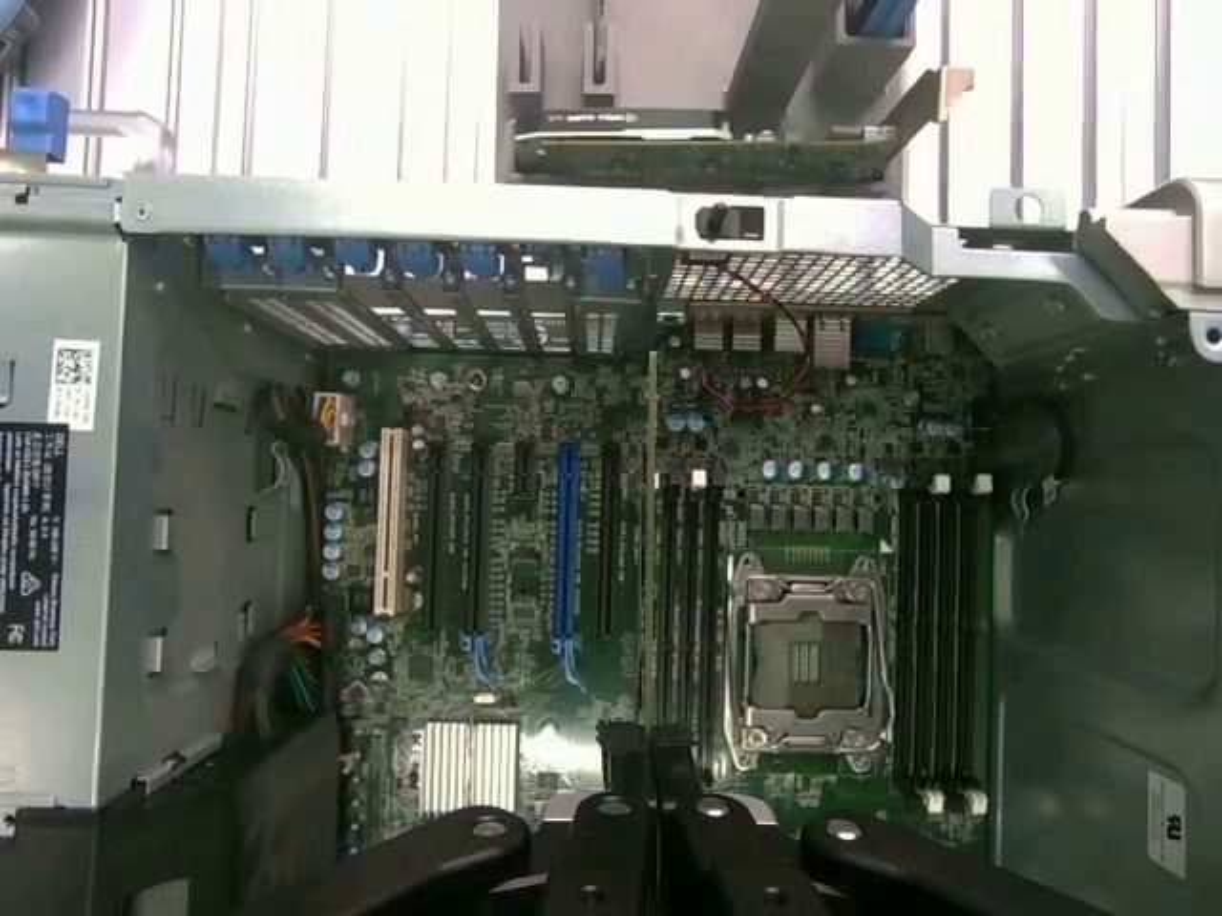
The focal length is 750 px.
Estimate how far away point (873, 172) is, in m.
0.332
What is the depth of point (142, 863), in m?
0.216
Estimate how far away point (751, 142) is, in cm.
30.4
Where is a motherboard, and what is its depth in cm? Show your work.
Position in the image: (718, 548)
Edges: (325, 592), (984, 585)
Size in pixels = sqrt((984 - 325)^2 + (592 - 585)^2) = 659 px
Physical size: about 31.4 cm
Distance = focal length * physical size / size in pixels = 750 * 31.4 / 659 = 35.7 cm
